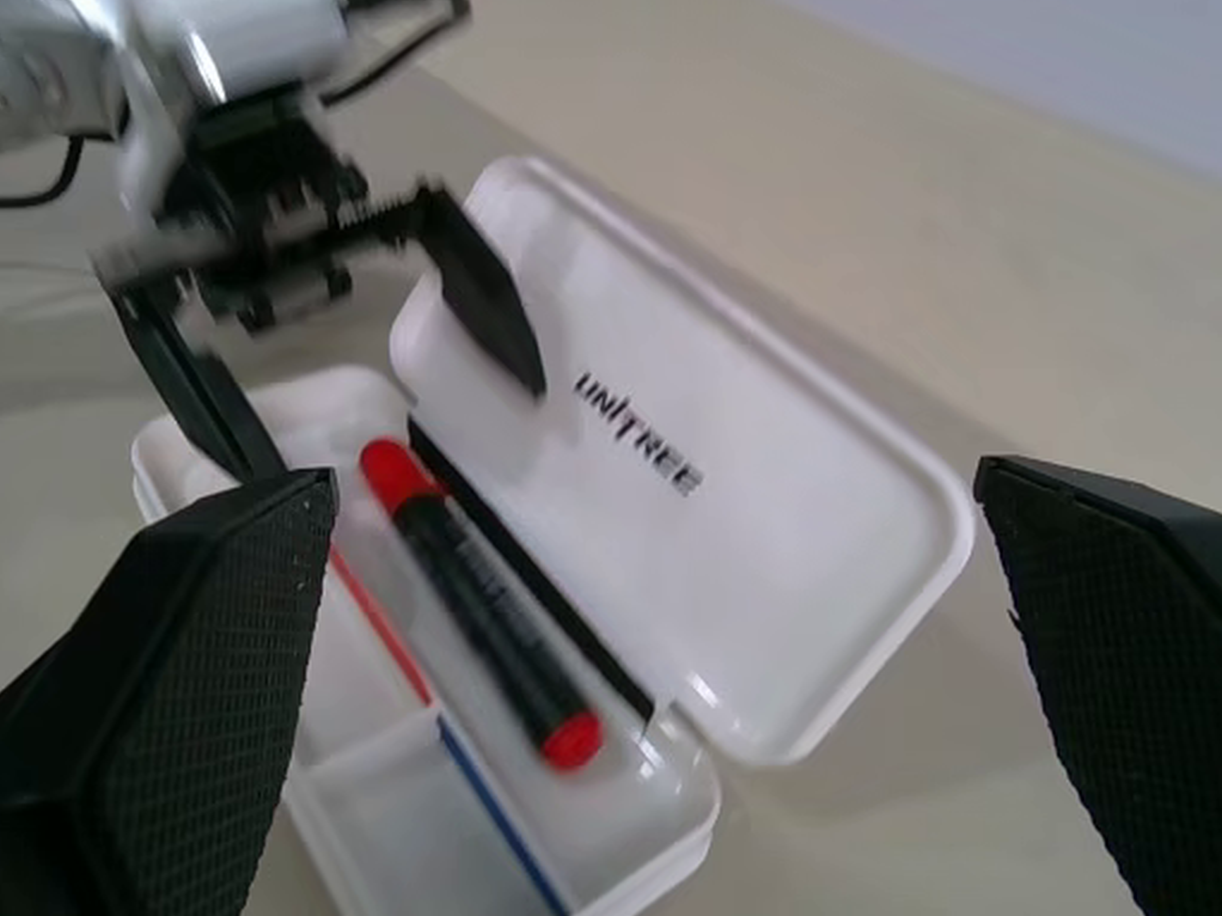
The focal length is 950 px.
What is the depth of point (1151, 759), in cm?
7.2
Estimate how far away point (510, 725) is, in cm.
24.9
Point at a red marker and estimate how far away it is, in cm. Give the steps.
Pixel: (510, 646)
Edges: (455, 619), (503, 587)
Size in pixels = √((503 - 455)² + (619 - 587)²) = 58 px
True size ≈ 1.6 cm
Distance from the camera = focal length · true size / size in pixels = 950 · 1.6 / 58 = 26.2 cm
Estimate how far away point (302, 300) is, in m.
0.279
